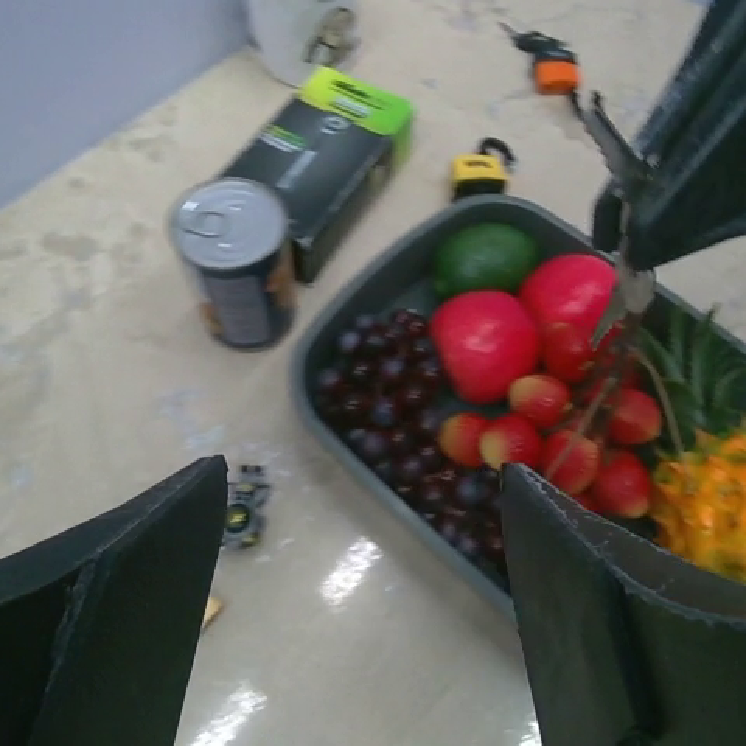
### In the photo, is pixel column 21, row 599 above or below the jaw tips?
below

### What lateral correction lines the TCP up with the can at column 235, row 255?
90 mm left

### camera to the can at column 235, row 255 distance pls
376 mm

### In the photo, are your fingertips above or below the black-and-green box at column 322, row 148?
below

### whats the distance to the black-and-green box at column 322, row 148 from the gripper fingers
411 mm

